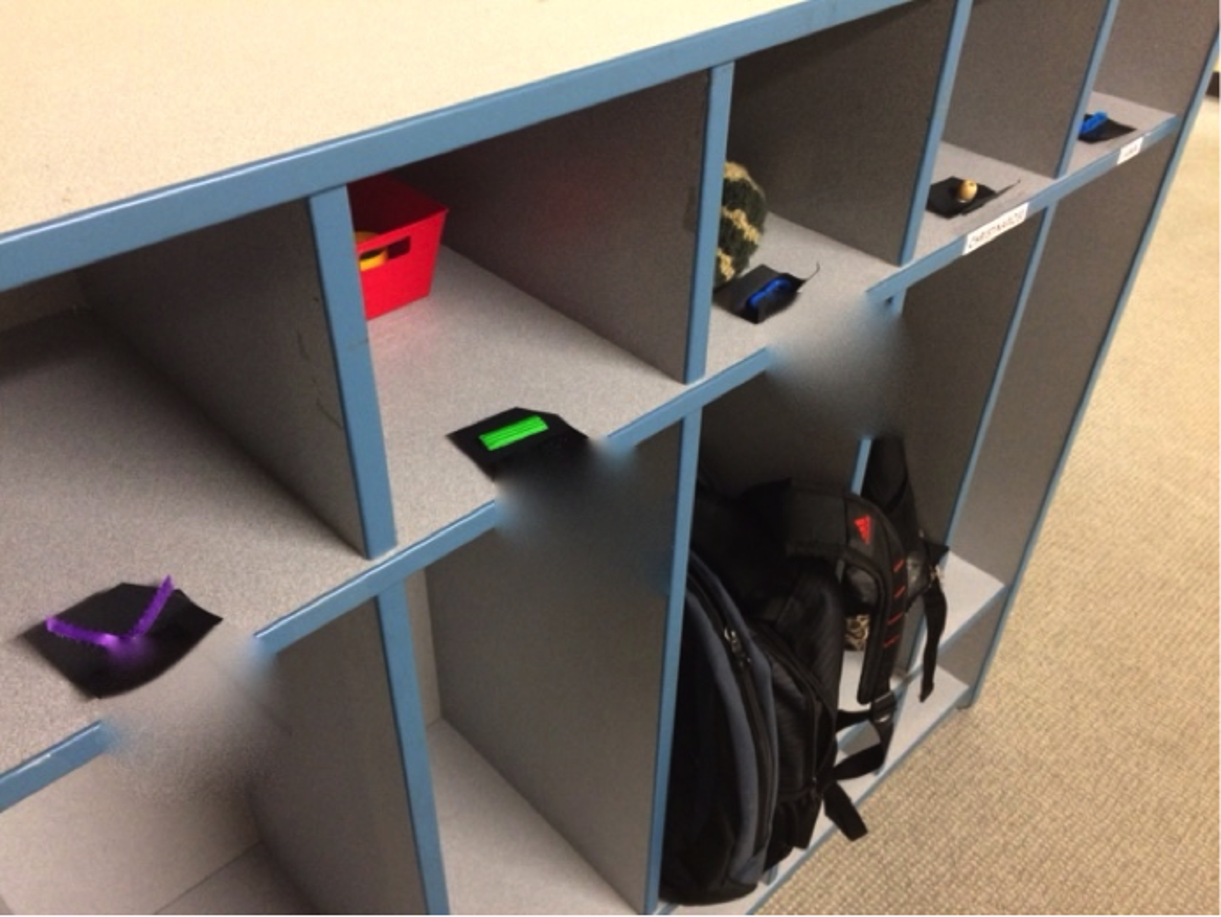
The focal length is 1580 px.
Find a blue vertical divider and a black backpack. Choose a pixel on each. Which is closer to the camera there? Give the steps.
Blue vertical divider: pixel (352, 365), depth ≈ 108.2 cm
Black backpack: pixel (799, 652), depth ≈ 176.0 cm
Depths: 108.2 < 176.0
Closer: blue vertical divider
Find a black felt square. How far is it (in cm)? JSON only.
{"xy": [124, 646], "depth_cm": 109.7}
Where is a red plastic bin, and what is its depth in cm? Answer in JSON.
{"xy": [398, 242], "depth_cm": 132.7}
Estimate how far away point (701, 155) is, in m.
1.209
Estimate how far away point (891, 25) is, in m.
1.398
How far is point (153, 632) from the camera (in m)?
1.109
